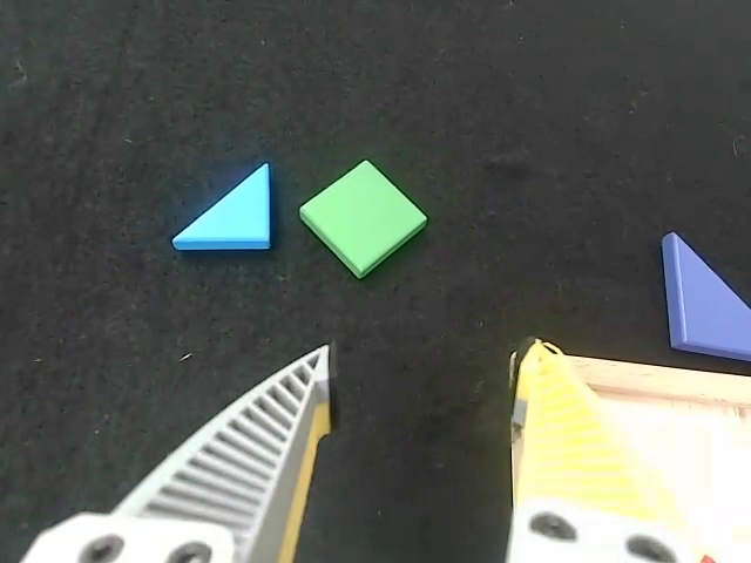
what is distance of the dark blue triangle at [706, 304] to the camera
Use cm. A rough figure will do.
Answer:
It's 20 cm away.
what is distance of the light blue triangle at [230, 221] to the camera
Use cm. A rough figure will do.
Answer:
It's 19 cm away.
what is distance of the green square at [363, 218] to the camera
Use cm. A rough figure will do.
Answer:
It's 20 cm away.
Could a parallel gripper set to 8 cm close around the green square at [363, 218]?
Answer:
yes
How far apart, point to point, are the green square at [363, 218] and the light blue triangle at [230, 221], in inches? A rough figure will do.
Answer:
Around 2 in.
